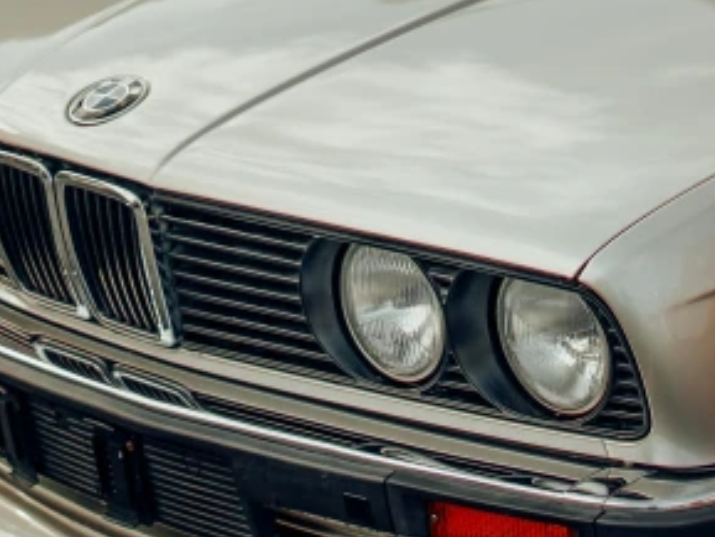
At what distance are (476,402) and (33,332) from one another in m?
0.66

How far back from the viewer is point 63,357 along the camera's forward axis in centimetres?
245

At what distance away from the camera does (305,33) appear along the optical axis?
7.98ft

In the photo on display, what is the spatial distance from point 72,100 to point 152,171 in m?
0.22

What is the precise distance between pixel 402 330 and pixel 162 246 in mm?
308

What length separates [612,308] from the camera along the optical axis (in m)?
1.95

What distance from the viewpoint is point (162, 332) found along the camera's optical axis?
2344 millimetres

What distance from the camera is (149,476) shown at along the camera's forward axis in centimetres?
238

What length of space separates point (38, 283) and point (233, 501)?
1.34ft

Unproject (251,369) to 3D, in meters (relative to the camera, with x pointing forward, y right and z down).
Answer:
(2.28, -0.12, 0.12)

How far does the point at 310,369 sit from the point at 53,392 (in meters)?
0.36

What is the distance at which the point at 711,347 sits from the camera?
1972 mm

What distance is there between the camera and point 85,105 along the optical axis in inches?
94.4

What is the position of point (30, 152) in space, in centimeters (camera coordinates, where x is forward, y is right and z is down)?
(240, -39, -14)

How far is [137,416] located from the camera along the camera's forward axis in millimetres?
2326

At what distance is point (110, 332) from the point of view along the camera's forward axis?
241 centimetres

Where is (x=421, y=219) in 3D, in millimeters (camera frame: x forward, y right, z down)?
(2063, 68, -52)

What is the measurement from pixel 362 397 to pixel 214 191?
0.28 m
